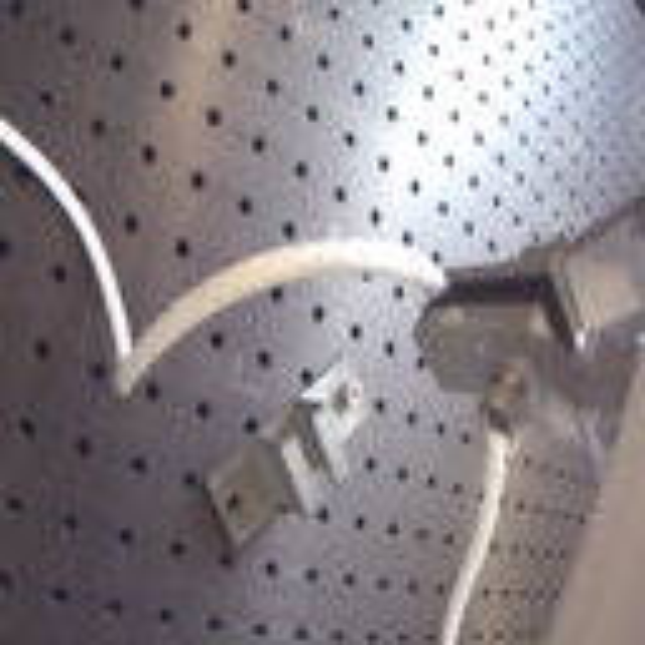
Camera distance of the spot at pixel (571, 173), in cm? 40.8 centimetres.
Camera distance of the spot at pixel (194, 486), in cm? 23.4 centimetres.
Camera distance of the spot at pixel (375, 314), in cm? 28.4 centimetres.
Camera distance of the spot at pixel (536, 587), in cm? 37.6 centimetres.
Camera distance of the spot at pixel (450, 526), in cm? 31.7 centimetres.
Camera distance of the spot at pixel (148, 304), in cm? 21.5 centimetres.
